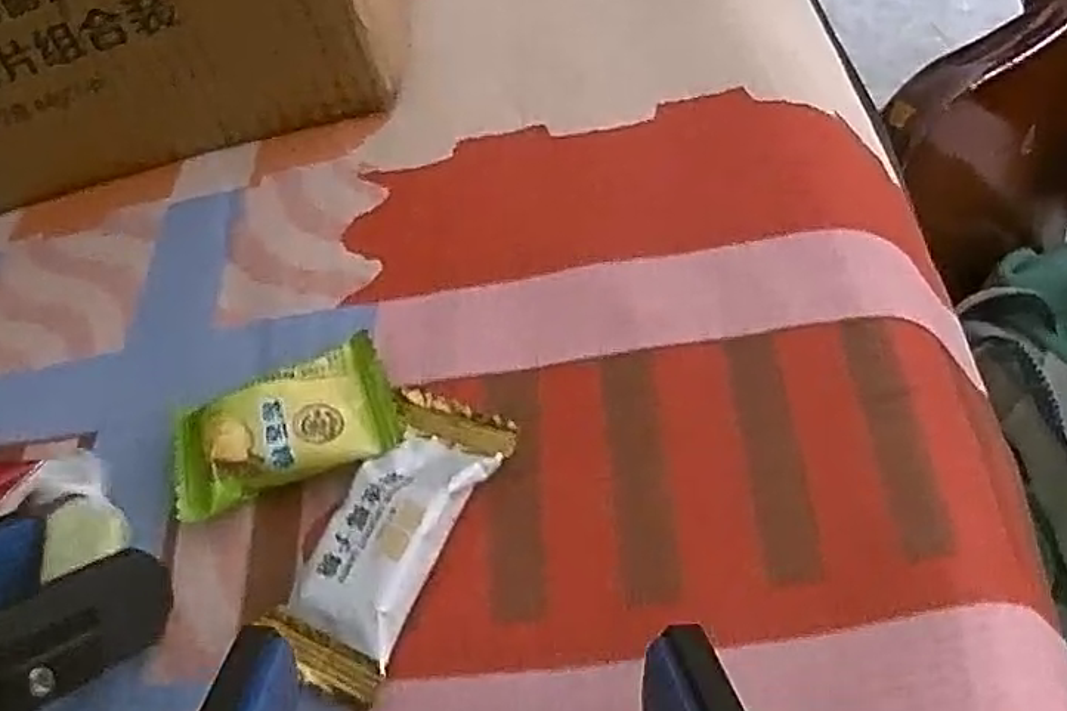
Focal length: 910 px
Prompt: Which half of a non-mirrored copy of this photo contains the green packet at (319, 414), right or left?
Response: left

Prompt: To slide the green packet at (319, 414) away from the centre of the photo, which side of it should you push on, left or right?
Response: right

